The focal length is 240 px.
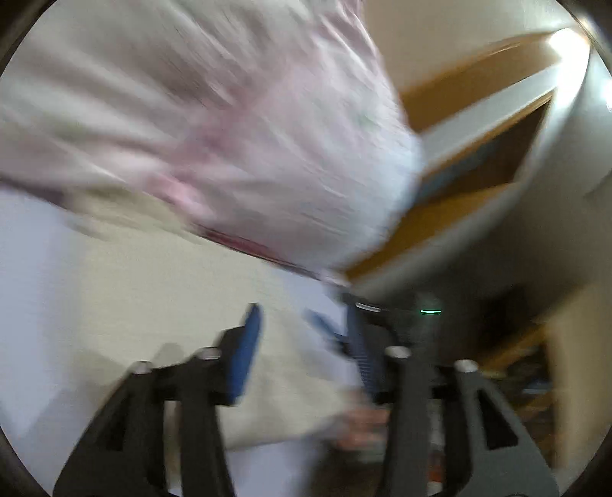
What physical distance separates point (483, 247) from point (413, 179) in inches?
75.03

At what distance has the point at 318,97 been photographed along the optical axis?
234 mm

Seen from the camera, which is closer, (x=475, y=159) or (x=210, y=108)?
(x=210, y=108)

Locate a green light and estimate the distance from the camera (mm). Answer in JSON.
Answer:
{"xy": [430, 312], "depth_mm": 297}

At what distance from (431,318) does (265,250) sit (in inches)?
10.51

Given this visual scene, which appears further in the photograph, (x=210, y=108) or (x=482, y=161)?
(x=482, y=161)

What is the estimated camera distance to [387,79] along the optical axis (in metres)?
0.273

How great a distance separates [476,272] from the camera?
6.377 feet

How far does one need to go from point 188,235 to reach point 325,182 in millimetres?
180

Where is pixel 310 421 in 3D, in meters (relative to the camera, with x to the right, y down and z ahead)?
(0.007, 0.223, 0.250)

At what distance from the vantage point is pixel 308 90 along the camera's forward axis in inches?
9.04

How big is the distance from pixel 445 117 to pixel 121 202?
0.660 metres

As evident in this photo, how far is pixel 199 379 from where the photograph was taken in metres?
0.065

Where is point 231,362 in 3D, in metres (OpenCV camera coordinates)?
(-0.026, 0.040, 0.076)

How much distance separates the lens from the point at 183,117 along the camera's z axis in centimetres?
16.4

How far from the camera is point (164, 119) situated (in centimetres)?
15.1

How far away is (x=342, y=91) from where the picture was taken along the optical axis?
0.240 m

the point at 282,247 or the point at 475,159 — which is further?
the point at 475,159
